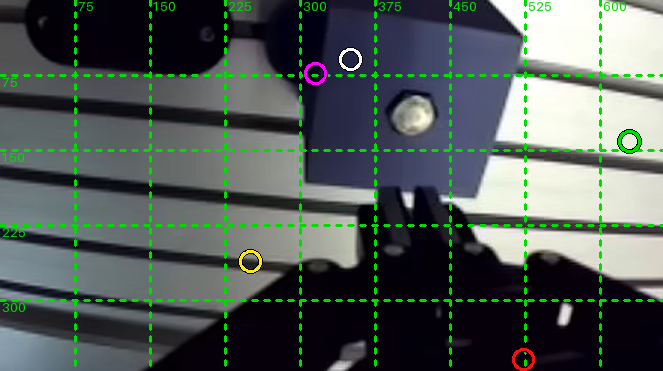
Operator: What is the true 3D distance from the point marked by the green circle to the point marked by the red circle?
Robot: about 26.9 cm
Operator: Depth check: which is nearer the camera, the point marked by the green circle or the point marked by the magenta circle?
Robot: the point marked by the magenta circle
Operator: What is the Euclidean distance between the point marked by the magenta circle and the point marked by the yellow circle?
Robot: about 17.5 cm
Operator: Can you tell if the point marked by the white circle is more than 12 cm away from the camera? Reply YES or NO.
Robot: YES
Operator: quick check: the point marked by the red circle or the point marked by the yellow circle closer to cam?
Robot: the point marked by the red circle
